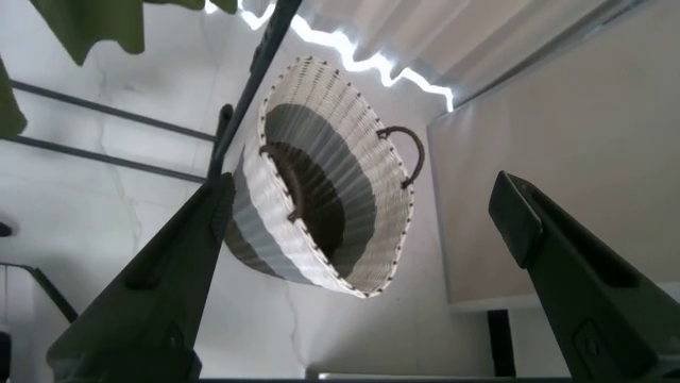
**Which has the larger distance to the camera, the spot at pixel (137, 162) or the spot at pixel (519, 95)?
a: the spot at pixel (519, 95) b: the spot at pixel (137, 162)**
a

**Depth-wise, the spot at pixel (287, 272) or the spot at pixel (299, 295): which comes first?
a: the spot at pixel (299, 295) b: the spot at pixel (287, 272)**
b

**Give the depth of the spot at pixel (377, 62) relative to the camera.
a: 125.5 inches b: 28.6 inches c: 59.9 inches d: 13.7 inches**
c

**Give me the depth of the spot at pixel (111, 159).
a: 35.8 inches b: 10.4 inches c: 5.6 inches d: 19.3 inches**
a

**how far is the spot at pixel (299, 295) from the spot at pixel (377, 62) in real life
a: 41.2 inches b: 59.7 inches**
a

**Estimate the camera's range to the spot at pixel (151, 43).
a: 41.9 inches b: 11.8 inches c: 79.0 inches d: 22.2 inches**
a

